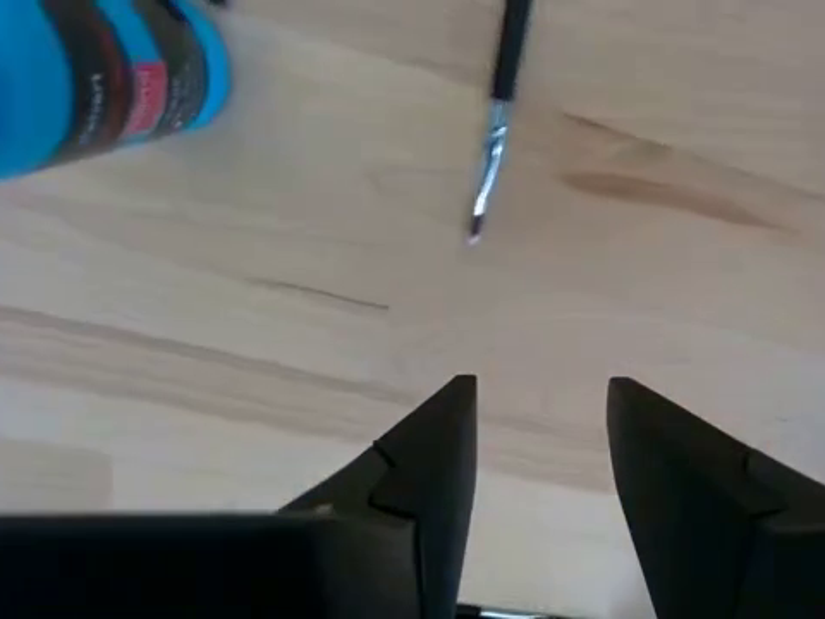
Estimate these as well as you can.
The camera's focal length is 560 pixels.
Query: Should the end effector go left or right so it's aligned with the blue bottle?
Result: Left
